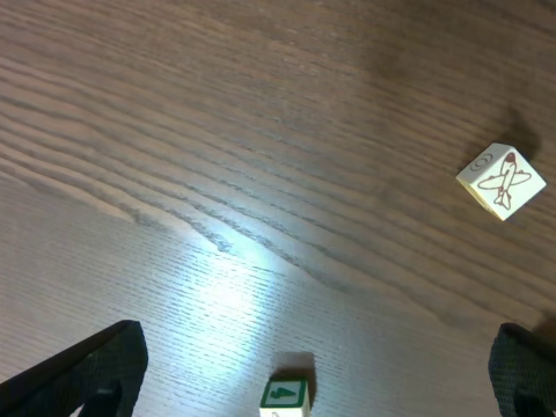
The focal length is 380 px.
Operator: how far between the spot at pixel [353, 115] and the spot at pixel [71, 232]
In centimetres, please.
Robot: About 21.5 cm.
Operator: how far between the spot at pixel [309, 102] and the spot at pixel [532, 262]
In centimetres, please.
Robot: About 17.7 cm.
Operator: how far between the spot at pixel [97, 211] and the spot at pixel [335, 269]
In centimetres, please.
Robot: About 17.0 cm.
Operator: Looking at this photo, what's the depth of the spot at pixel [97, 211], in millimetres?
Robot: It's roughly 275 mm from the lens.
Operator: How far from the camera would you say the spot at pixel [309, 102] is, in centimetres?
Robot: About 23.3 cm from the camera.
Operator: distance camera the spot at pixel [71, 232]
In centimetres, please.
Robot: It's roughly 28.3 cm from the lens.
